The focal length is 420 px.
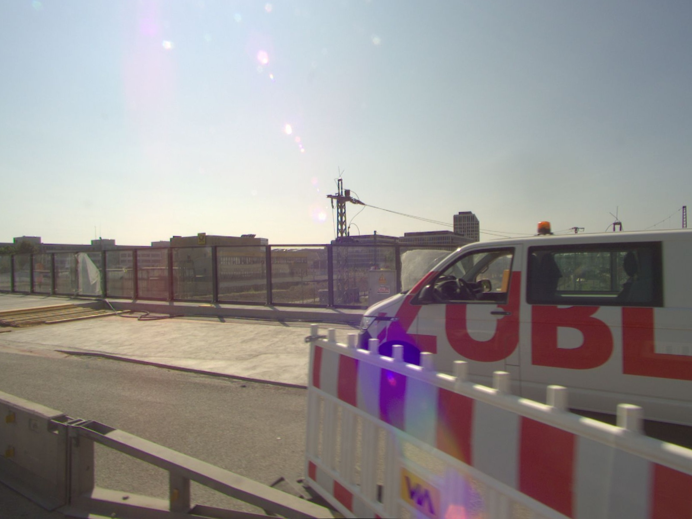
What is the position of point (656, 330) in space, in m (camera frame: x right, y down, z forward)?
(2.69, 0.59, 3.64)

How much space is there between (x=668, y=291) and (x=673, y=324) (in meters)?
0.28

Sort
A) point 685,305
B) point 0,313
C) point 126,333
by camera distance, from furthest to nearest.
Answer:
point 0,313
point 126,333
point 685,305

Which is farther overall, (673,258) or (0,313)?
(0,313)

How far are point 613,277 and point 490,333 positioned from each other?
4.09 ft

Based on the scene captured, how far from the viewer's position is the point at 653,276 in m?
3.86

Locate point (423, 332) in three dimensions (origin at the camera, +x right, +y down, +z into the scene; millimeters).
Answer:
(886, 796, 4821)

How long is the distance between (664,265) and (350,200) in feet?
70.2

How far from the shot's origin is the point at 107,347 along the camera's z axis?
8.73m

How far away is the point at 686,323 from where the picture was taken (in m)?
3.57

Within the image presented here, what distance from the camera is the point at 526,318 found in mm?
4244

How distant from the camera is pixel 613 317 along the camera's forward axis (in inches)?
152

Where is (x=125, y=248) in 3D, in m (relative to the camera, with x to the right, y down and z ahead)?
(-8.33, -0.39, 16.14)

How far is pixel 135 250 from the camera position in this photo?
15.7m

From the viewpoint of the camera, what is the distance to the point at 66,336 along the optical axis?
9935mm

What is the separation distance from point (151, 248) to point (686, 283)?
15.3 m

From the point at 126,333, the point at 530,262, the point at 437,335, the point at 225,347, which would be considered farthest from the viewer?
the point at 126,333

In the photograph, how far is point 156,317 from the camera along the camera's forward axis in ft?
42.1

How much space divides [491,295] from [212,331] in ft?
22.7

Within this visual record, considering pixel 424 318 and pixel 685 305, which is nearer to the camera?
pixel 685 305

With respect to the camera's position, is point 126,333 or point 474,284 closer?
point 474,284

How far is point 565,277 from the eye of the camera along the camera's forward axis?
4118mm

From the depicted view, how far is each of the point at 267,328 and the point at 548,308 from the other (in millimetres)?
7865
